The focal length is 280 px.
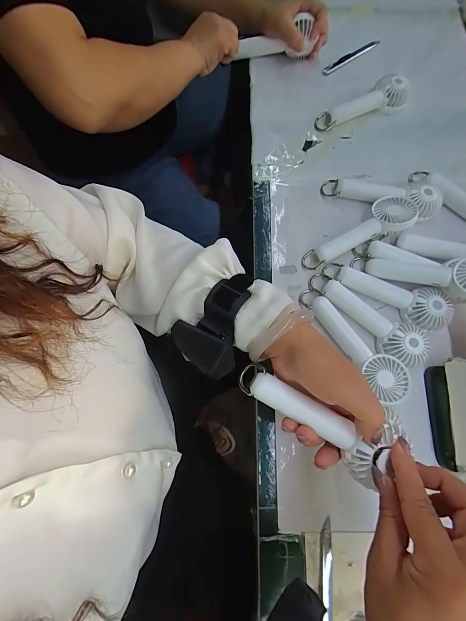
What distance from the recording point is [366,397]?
8.40 inches

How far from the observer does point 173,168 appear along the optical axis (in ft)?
2.066

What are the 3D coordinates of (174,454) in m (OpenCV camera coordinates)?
(-0.058, 0.144, 0.284)

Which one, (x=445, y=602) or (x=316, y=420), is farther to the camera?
(x=316, y=420)

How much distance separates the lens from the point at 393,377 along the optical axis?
1.081ft

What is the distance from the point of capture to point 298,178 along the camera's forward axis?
0.434 metres

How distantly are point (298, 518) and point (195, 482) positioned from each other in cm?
36.4

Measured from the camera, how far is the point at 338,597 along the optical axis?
29.1 centimetres

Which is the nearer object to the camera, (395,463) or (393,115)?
(395,463)

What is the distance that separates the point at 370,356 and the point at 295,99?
43.6 centimetres

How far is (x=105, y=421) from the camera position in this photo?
0.642 ft

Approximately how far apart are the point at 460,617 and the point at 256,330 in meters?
0.204

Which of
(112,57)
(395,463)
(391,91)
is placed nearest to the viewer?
(395,463)

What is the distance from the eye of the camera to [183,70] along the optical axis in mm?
390

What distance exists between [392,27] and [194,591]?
1032mm

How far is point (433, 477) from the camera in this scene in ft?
0.674

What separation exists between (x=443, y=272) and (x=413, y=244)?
62 millimetres

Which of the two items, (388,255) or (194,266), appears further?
(388,255)

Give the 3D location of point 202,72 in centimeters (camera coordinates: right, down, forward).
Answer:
(-4.5, -35.2, 41.9)

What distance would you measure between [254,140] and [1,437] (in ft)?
1.554

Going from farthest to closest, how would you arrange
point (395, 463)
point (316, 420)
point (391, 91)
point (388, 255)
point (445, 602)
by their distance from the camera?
1. point (391, 91)
2. point (388, 255)
3. point (316, 420)
4. point (395, 463)
5. point (445, 602)

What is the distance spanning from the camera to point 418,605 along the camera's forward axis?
16.3cm

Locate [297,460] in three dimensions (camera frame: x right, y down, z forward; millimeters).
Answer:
(75, 175, 330)
